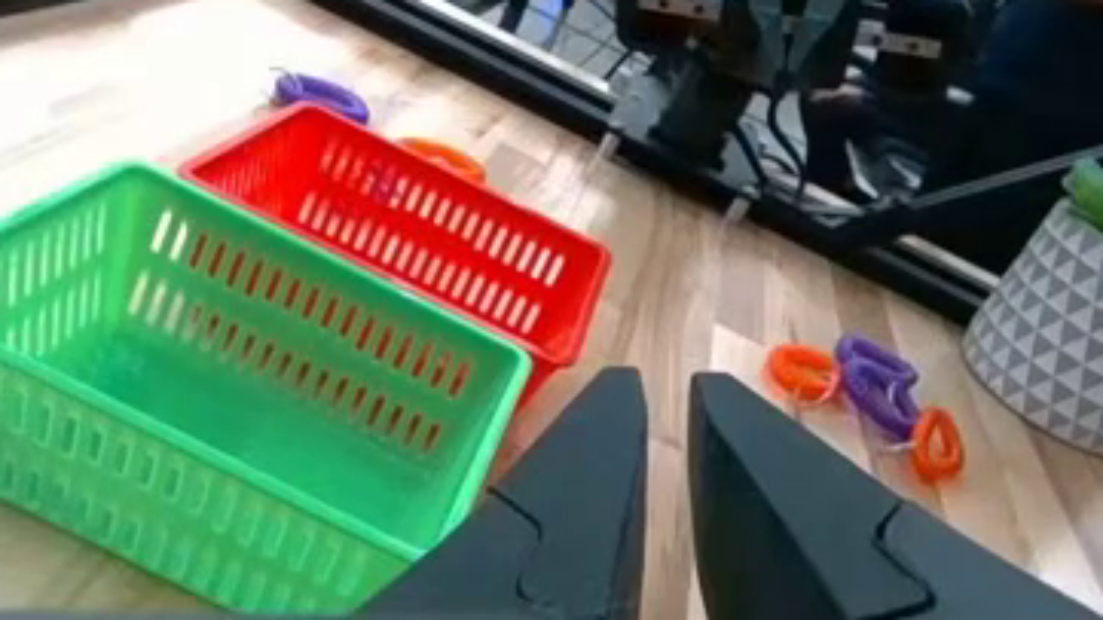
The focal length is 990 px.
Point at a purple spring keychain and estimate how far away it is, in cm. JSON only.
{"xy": [875, 374], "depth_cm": 56.2}
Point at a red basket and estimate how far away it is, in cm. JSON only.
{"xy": [481, 255], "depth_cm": 43.9}
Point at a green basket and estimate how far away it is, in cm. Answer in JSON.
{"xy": [190, 389], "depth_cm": 32.3}
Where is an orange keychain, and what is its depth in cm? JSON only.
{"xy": [802, 364], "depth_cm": 55.4}
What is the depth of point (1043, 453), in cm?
60.8
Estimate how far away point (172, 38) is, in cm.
57.3
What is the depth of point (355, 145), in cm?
43.0
